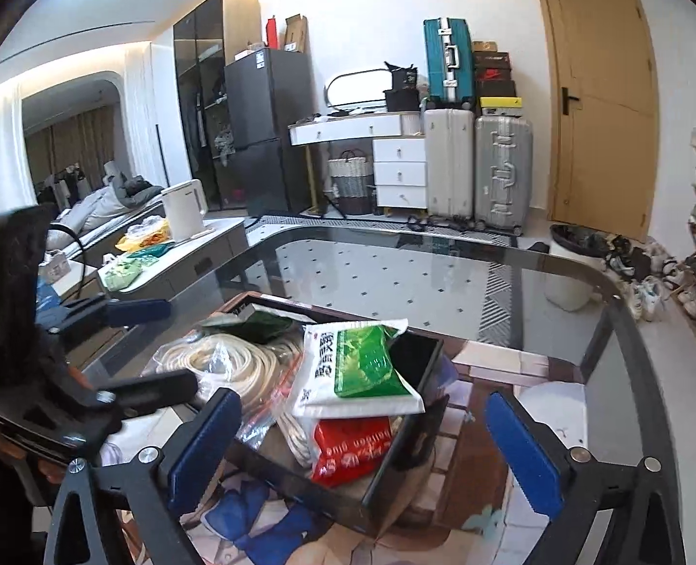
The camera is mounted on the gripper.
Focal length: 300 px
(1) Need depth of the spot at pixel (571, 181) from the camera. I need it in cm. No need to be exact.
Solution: 167 centimetres
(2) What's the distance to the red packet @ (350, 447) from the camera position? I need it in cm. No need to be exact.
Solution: 14 centimetres
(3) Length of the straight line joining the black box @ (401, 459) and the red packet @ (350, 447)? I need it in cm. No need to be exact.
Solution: 3 centimetres
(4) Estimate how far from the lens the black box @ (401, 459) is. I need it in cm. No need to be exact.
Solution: 13 centimetres
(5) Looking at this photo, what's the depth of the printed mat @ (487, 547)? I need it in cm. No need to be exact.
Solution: 11 centimetres
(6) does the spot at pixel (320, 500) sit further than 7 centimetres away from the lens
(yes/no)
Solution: yes
